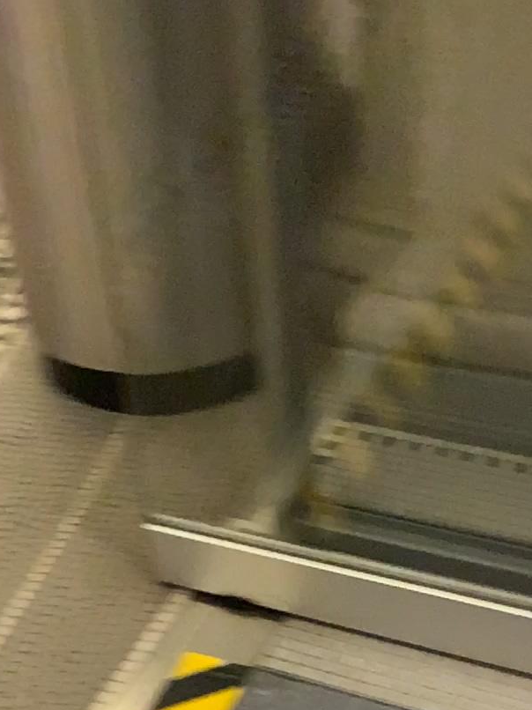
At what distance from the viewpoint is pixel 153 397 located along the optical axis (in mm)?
2480

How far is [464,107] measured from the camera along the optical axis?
2274mm

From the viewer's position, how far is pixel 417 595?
6.18 feet

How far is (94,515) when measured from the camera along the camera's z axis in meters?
2.21

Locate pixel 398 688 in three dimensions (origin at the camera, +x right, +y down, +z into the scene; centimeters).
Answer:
(18, 44, 183)

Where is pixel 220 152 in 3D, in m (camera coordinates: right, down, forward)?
(-0.07, -0.30, 2.18)

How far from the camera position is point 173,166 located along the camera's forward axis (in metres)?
2.18

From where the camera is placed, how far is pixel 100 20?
2067 millimetres

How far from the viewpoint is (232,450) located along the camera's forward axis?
7.69ft

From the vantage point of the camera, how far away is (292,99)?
7.18ft

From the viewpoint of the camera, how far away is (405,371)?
2383 mm

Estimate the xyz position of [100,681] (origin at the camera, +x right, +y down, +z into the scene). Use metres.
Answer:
(-0.23, 0.45, 1.89)
